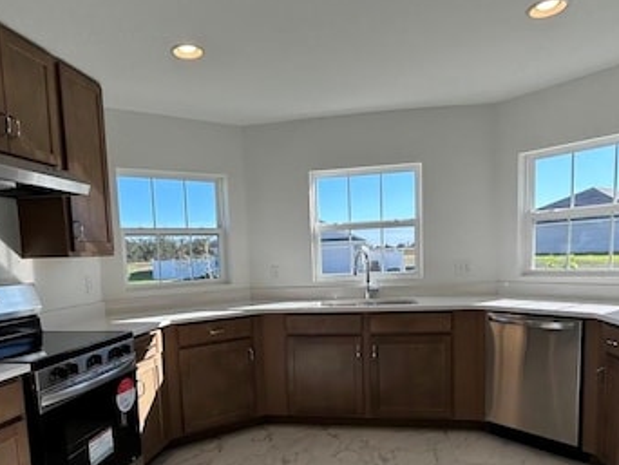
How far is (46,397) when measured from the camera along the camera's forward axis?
1.82 metres

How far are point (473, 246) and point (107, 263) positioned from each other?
266 cm

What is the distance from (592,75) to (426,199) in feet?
4.14

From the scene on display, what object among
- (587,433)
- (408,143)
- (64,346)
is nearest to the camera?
(64,346)

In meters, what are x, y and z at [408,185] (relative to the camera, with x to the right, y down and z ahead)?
(0.75, -0.33, 4.00)

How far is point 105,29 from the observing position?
242 cm

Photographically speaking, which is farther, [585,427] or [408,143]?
[408,143]

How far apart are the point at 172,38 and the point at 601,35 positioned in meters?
2.13

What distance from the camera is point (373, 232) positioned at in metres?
4.02

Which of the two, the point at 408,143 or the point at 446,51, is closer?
the point at 446,51

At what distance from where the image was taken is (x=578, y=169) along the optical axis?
3.47 meters

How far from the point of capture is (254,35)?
2549mm

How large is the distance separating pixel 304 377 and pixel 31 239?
1.89 metres

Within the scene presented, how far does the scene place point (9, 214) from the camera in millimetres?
2667

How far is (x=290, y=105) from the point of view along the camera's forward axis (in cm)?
369

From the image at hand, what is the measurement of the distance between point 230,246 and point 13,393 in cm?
239

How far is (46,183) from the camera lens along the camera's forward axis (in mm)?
2252

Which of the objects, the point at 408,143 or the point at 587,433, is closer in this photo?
the point at 587,433

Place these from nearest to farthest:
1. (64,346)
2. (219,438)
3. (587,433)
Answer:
(64,346) < (587,433) < (219,438)

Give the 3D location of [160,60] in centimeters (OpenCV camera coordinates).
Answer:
(-80, -88, 279)

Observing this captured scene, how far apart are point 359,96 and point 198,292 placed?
1.83 metres

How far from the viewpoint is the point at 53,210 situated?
8.74 ft

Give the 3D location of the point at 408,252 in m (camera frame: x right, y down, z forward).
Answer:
(0.76, 0.19, 3.97)
